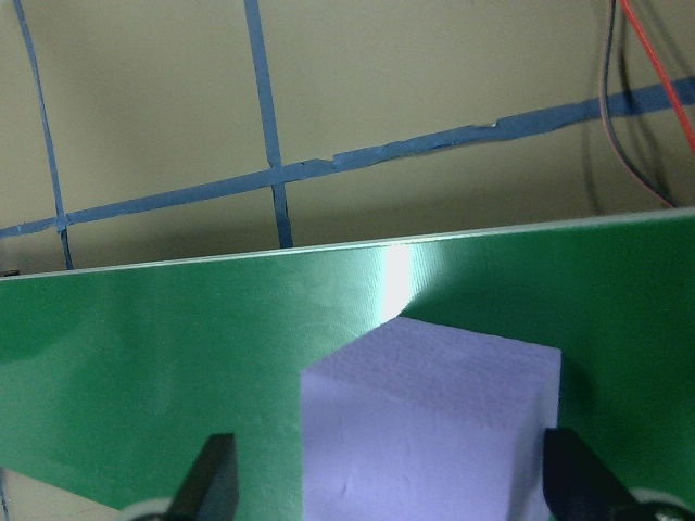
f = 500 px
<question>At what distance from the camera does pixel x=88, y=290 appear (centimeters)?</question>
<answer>29.6</answer>
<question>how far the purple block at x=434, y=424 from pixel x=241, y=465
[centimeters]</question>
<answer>15.2</answer>
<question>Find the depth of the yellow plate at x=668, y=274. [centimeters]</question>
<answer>No yellow plate visible.</answer>
